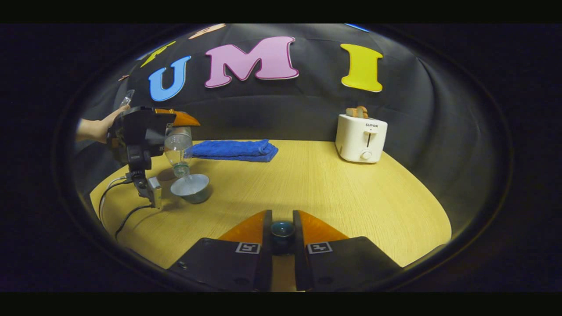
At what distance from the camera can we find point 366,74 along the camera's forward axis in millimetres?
356

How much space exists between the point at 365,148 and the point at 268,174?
0.281m

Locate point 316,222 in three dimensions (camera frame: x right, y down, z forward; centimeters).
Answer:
(3.1, 6.1, 11.0)

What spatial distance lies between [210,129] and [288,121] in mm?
362

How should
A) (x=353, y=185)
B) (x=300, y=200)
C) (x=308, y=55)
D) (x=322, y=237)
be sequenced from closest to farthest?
(x=322, y=237)
(x=300, y=200)
(x=353, y=185)
(x=308, y=55)

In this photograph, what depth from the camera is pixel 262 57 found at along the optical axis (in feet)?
1.224

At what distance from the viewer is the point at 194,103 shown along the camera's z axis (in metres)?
0.493

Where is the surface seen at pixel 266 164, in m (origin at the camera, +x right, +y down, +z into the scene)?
(-0.044, 0.009, 0.403)

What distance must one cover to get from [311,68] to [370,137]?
33.3cm

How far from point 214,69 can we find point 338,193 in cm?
64.2

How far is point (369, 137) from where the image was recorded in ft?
1.063

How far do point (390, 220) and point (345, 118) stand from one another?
327 millimetres

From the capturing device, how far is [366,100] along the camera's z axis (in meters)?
0.425

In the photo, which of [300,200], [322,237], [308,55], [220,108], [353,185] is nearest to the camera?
[322,237]

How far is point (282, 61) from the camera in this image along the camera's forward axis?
379mm

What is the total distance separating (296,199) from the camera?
0.847 feet

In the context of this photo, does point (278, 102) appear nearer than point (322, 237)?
No

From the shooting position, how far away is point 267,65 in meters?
0.392

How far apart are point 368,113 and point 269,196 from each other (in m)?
0.510

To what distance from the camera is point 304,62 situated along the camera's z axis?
1.235 ft

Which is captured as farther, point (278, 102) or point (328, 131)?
point (328, 131)

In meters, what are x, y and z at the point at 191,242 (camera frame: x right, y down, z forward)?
(-0.136, 0.138, 0.144)

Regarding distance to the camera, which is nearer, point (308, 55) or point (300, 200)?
point (300, 200)
